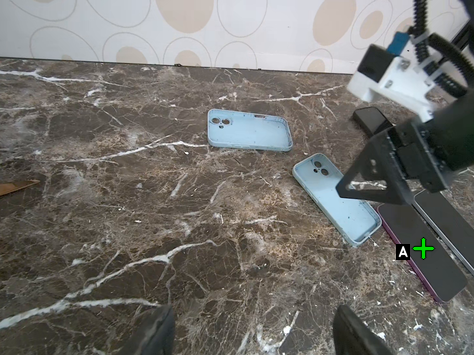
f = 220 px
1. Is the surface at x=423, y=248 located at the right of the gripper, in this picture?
Yes.
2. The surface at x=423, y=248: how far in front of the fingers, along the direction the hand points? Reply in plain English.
The gripper's remaining advance to be level with the surface at x=423, y=248 is 19.7 cm.
